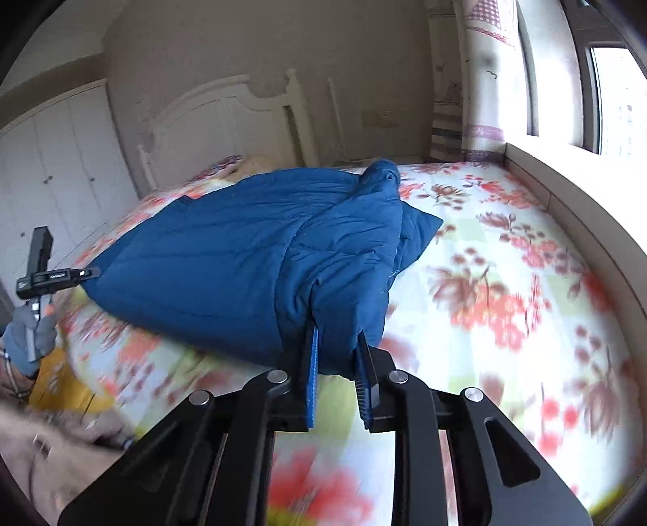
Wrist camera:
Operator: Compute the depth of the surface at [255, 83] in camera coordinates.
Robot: 105.0 cm
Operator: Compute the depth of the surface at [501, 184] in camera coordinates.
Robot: 34.5 cm
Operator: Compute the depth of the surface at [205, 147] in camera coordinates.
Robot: 135.0 cm
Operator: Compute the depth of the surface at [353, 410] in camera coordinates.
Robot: 14.0 cm
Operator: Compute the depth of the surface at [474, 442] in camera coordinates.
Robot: 4.5 cm
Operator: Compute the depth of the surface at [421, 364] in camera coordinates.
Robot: 15.1 cm
